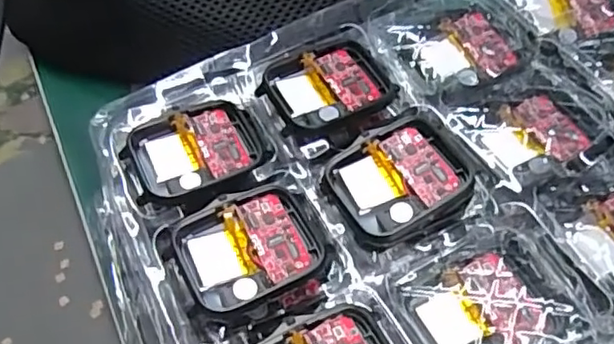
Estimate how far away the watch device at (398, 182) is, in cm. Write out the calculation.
Edge pixels: (346, 224), (462, 144)
Real size: about 4.8 cm
Size in the image = sqrt((462 - 346)^2 + (224 - 144)^2) = 141 px
Focal length: about 620 px
Distance = focal length * real size / size in the image = 620 * 4.8 / 141 = 21.1 cm
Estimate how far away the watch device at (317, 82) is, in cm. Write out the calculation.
Edge pixels: (283, 133), (396, 85)
Real size: about 4.7 cm
Size in the image = sqrt((396 - 283)^2 + (133 - 85)^2) = 123 px
Distance = focal length * real size / size in the image = 620 * 4.7 / 123 = 23.7 cm
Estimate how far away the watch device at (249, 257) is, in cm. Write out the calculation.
Edge pixels: (184, 279), (310, 219)
Real size: about 4.5 cm
Size in the image = sqrt((310 - 184)^2 + (279 - 219)^2) = 140 px
Distance = focal length * real size / size in the image = 620 * 4.5 / 140 = 19.9 cm
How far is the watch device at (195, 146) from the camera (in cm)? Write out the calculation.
Edge pixels: (135, 186), (260, 127)
Real size: about 5.0 cm
Size in the image = sqrt((260 - 135)^2 + (186 - 127)^2) = 138 px
Distance = focal length * real size / size in the image = 620 * 5.0 / 138 = 22.5 cm
